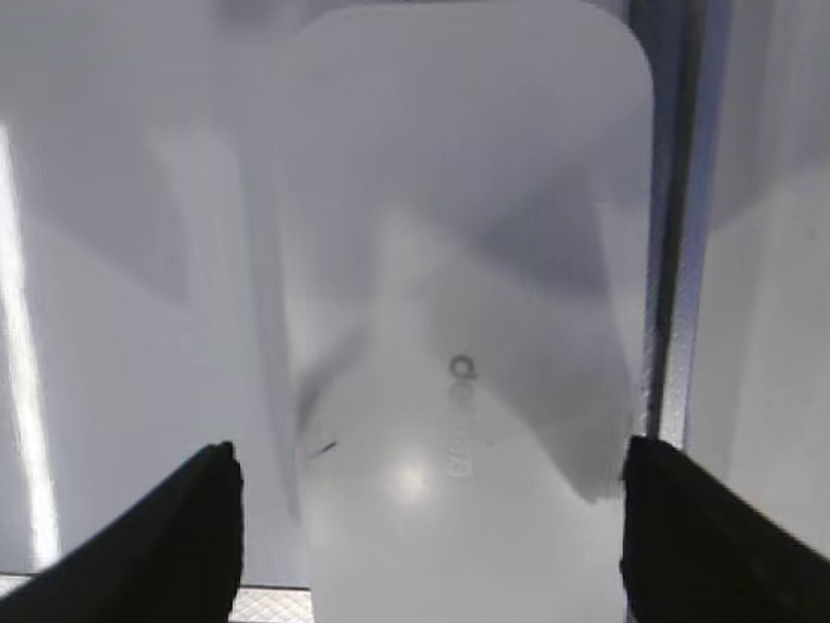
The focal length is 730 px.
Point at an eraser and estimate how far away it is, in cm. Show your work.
Pixel: (463, 332)
Edge pixels: (288, 343), (641, 343)
Apparent size = 641 - 288 = 353 px
True size ≈ 6.4 cm
Depth = focal length * true size / apparent size = 730 * 6.4 / 353 = 13.2 cm
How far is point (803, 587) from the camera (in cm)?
7.7
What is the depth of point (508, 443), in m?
0.14
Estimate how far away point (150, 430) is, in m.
0.18
